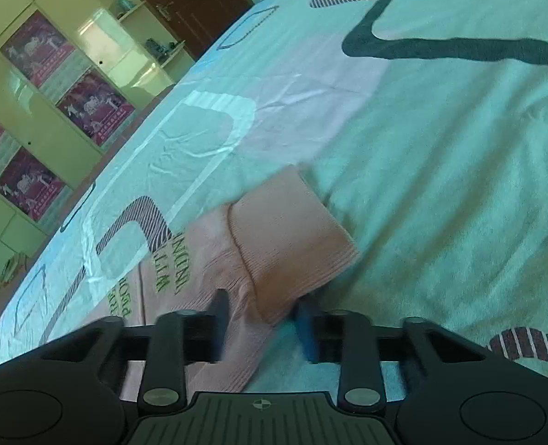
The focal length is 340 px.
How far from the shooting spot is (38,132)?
1.953 metres

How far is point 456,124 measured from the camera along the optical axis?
14.4cm

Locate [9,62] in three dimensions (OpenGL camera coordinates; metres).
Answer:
(-1.798, 1.091, -1.629)

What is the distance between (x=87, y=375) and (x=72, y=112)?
2.547 metres

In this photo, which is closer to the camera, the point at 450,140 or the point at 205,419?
the point at 205,419

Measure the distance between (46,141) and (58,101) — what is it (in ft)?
0.981

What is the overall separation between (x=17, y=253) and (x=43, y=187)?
569 mm

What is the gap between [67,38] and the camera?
5.915ft

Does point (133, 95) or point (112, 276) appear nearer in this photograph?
point (112, 276)

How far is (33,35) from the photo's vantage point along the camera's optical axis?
5.403 ft

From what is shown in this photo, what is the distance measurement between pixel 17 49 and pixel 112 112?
898mm

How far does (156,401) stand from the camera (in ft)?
0.182

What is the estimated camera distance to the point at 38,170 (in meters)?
2.044

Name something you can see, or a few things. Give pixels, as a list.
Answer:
- ribbed cuff (293, 238)

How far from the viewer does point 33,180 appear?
6.706 ft

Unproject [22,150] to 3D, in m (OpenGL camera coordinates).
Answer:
(-1.786, 0.504, -1.926)

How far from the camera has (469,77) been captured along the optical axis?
0.500 feet

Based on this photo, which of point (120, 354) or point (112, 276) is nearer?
point (120, 354)
